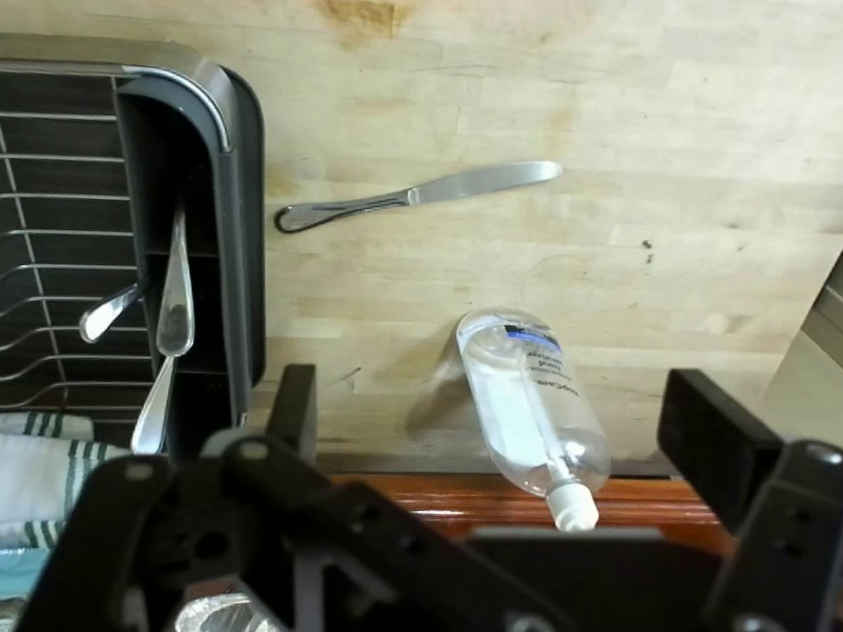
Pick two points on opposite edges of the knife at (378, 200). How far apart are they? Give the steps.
Physical size ≈ 24.8 cm
Edge pixels: (275, 222), (559, 164)
Size in pixels = √((559 − 275)² + (222 − 164)²) = 290 px
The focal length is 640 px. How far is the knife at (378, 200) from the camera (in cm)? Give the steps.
Depth = focal length × physical size / size in pixels = 640 × 24.8 / 290 = 54.7 cm
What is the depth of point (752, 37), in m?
0.49
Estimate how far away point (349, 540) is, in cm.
8.5
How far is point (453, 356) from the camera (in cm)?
65.6
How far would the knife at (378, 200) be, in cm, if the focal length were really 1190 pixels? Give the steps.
Depth = focal length × physical size / size in pixels = 1190 × 24.8 / 290 = 101.8 cm
